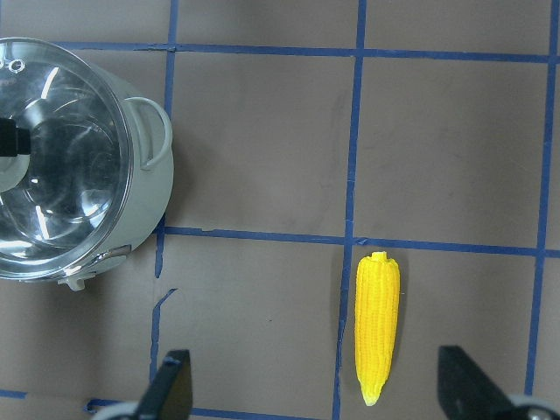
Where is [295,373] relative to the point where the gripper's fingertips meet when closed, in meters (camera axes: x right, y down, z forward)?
(0.006, 0.152, 0.366)

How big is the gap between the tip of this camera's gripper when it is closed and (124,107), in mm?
330

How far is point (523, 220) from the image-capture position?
1.652ft

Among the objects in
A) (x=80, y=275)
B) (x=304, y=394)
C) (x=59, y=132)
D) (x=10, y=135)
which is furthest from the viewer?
(x=304, y=394)

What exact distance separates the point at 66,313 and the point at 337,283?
0.365m

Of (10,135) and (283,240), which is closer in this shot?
(10,135)

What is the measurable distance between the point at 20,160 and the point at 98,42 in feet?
0.804

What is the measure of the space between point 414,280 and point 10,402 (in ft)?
1.868

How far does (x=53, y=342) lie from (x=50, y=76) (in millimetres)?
348

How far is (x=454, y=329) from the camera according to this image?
0.513 meters

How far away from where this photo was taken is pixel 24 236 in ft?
1.550

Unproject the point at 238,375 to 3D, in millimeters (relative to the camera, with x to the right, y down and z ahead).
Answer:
(-56, 215, 532)

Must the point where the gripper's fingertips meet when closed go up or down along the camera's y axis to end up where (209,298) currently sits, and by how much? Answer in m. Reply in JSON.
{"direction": "down", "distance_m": 0.057}

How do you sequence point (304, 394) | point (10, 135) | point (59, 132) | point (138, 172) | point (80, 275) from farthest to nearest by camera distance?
point (304, 394), point (59, 132), point (80, 275), point (138, 172), point (10, 135)

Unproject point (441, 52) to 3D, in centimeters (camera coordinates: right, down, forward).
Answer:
(19.9, -19.9, 50.5)

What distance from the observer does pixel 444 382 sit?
0.140 meters

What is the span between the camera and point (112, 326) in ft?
1.777

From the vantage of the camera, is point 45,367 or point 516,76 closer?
point 516,76

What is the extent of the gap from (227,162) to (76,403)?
15.17 inches

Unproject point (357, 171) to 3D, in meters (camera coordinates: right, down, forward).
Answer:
(0.097, -0.050, 0.516)

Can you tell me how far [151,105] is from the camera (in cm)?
40.4

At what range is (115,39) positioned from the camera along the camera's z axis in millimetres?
533

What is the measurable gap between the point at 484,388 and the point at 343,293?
0.410 meters

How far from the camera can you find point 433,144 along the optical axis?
1.670ft

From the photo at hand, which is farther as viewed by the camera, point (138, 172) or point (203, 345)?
point (203, 345)

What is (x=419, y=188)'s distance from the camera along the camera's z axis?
0.511m

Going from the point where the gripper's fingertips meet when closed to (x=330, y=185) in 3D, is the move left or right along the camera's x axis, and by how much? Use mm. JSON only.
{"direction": "right", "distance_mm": 50}
